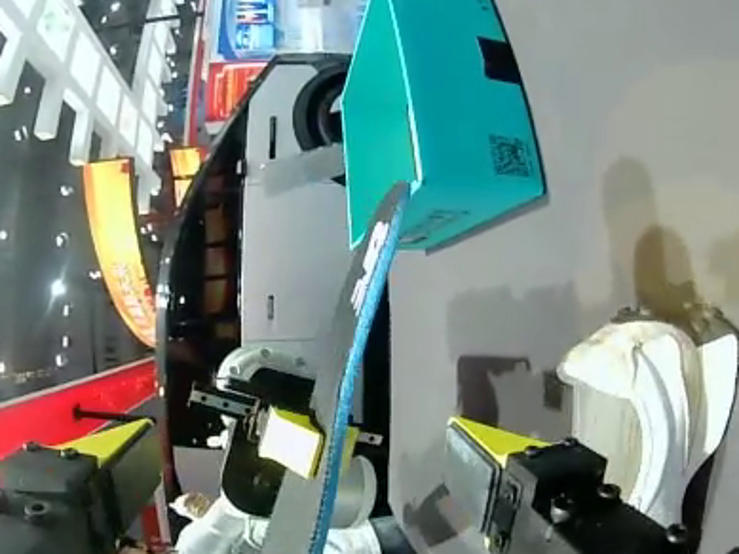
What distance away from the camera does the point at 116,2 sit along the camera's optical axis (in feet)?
17.125

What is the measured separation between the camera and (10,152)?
397.7cm

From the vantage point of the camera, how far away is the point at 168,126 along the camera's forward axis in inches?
249.02

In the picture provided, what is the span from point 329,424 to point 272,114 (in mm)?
2839

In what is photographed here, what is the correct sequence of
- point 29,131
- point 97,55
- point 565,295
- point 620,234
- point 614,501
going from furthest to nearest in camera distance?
1. point 97,55
2. point 29,131
3. point 565,295
4. point 620,234
5. point 614,501

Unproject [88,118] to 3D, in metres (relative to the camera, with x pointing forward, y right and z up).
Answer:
(5.333, -4.723, 2.829)

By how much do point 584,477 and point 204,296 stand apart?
270.3 cm

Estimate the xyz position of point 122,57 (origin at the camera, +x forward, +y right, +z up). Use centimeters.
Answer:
(571.0, -443.5, 422.5)

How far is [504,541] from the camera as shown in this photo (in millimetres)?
77

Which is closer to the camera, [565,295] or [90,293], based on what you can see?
[565,295]

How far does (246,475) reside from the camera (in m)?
0.253

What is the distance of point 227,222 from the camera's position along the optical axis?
2.568 meters

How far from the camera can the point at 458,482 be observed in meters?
0.105

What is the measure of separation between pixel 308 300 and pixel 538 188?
7.523 ft

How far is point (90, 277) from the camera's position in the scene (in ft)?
19.155

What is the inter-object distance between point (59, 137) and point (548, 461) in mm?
7491

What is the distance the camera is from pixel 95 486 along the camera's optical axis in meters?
0.059

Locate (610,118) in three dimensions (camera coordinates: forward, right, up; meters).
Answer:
(0.274, 0.206, 0.129)

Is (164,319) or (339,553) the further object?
(164,319)

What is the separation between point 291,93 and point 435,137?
2.709 meters

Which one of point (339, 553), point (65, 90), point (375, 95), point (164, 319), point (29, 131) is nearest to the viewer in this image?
point (375, 95)

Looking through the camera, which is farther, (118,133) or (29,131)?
(118,133)

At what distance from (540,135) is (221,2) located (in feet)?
25.238
